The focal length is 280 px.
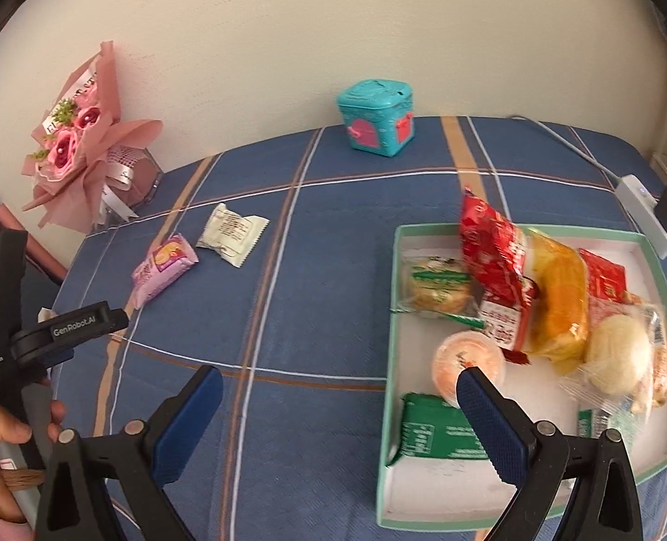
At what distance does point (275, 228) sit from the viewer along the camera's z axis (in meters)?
0.317

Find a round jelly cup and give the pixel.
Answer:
(465, 366)

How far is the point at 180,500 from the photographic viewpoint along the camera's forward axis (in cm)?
16.8

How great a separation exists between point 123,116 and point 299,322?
0.580 meters

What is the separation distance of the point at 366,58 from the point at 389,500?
1.654 feet

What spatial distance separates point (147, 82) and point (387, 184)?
0.484 m

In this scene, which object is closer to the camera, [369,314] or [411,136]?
[369,314]

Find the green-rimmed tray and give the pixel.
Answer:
(658, 256)

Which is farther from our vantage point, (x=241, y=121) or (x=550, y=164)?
(x=241, y=121)

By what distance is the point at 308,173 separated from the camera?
36.0 cm

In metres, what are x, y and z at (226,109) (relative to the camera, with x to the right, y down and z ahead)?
(-0.188, -0.287, 0.413)

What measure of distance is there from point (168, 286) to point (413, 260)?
0.972ft

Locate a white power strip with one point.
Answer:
(649, 215)

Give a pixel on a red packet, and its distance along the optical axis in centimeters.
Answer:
(493, 256), 16.1 centimeters

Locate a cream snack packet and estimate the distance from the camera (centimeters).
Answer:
(232, 234), 31.1 centimeters

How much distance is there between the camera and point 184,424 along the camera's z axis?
0.069 metres

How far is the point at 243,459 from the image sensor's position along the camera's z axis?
0.613 ft

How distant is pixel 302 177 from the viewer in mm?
359

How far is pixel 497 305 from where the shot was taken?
18.0 centimetres

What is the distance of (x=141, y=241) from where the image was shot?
405 mm

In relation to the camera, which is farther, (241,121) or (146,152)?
(146,152)

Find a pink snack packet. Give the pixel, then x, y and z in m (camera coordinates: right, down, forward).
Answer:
(163,268), at (-0.205, -0.005, 0.297)

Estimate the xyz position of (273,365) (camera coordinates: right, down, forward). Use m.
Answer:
(-0.052, 0.082, 0.229)
